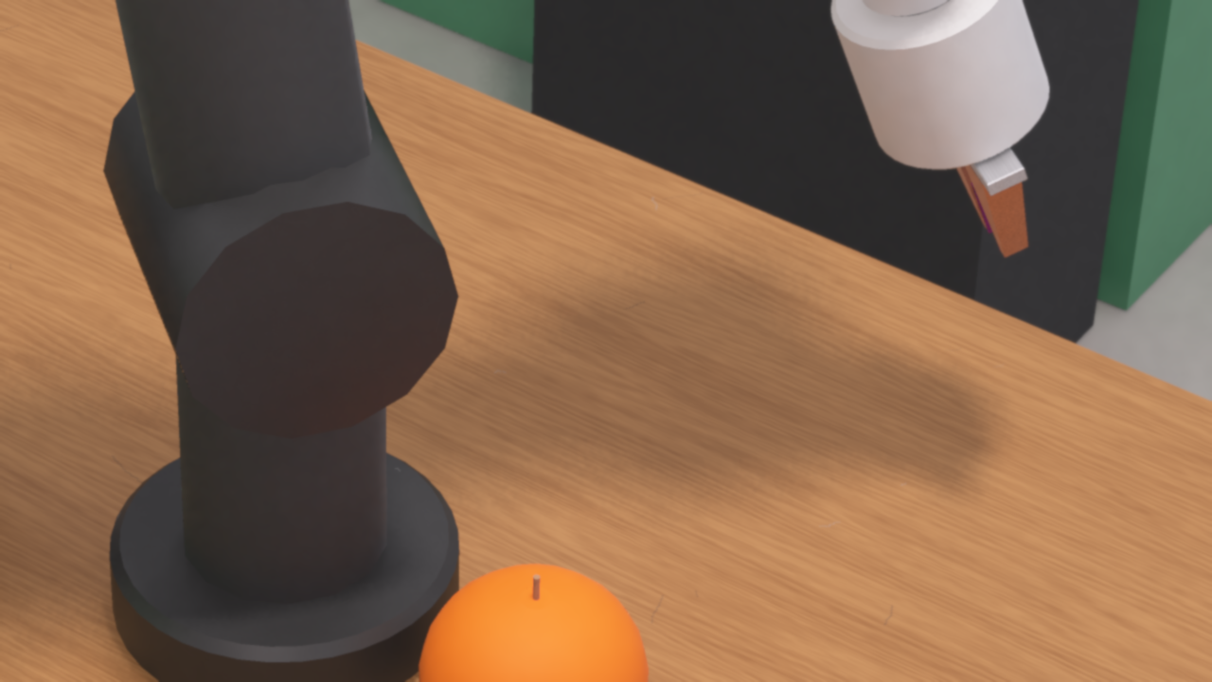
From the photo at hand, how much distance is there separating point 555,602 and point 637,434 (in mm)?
207

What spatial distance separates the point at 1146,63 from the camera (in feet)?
10.05

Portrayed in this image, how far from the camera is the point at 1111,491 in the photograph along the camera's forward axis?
1565 millimetres

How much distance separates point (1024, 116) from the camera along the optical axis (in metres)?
1.43

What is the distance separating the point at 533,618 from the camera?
4.529 ft

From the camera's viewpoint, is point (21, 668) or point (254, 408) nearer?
point (254, 408)

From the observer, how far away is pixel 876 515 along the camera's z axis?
154.8 centimetres

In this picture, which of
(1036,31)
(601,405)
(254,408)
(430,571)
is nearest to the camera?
(254,408)

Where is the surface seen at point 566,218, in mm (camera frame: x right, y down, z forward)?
(-17, -54, 1699)

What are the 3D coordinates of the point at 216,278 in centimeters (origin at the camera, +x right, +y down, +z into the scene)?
(-13.2, -2.1, 131.9)

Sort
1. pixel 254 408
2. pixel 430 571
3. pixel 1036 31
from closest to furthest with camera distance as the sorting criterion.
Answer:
1. pixel 254 408
2. pixel 430 571
3. pixel 1036 31

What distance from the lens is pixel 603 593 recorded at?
1.40 metres

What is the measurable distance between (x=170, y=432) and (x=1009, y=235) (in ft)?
1.16

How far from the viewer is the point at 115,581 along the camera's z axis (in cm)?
145.7

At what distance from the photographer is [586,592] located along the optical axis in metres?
1.40

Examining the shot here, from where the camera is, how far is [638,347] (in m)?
1.63

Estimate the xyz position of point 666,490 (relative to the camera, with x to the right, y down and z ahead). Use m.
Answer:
(0.024, 0.060, 1.556)

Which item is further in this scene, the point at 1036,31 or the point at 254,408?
the point at 1036,31

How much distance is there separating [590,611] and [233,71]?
241mm

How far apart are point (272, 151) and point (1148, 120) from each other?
1860 millimetres

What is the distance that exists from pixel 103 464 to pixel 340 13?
314 mm

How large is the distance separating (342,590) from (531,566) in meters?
0.08
